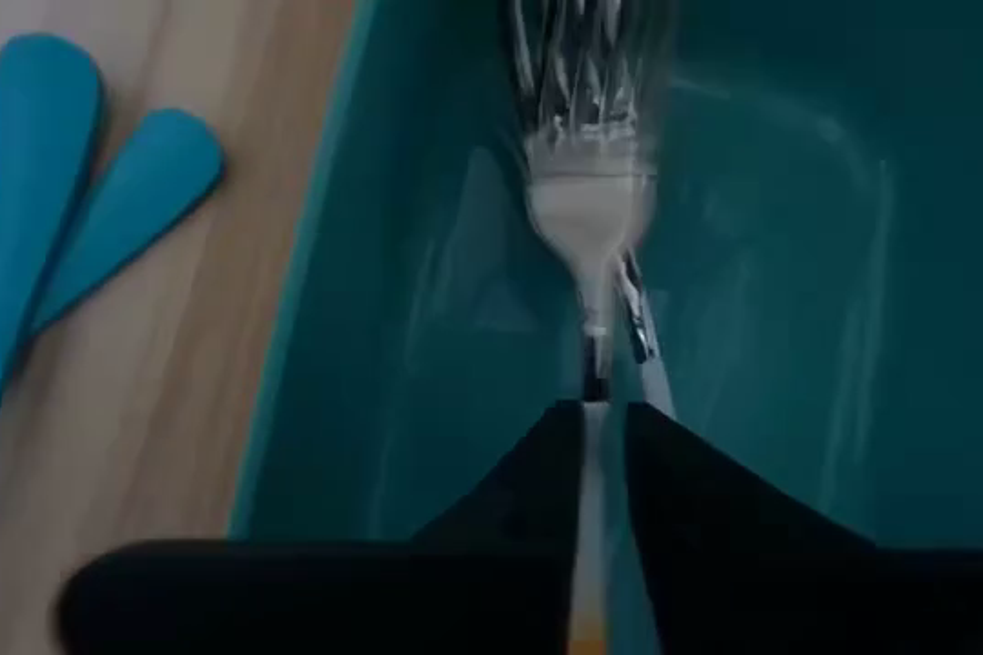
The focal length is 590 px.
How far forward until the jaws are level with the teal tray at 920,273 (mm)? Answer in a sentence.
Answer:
Depth-wise, along the approach, the teal tray at 920,273 lies in front of the fingers by 39 millimeters.
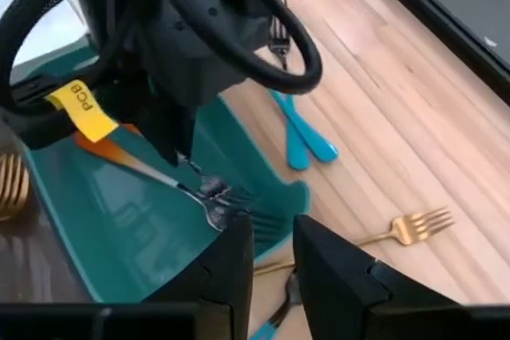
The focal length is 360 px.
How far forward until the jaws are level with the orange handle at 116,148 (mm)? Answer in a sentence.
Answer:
Depth-wise, along the approach, the orange handle at 116,148 lies in front of the fingers by 205 millimeters.
